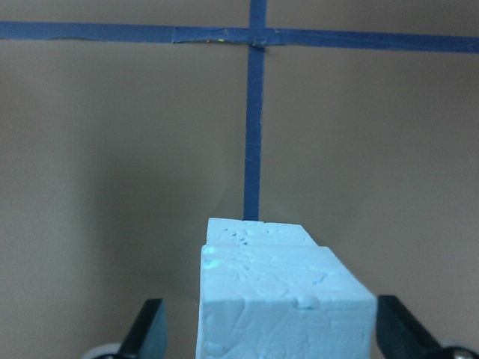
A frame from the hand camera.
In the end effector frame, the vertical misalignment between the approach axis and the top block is 0.7 inches up.
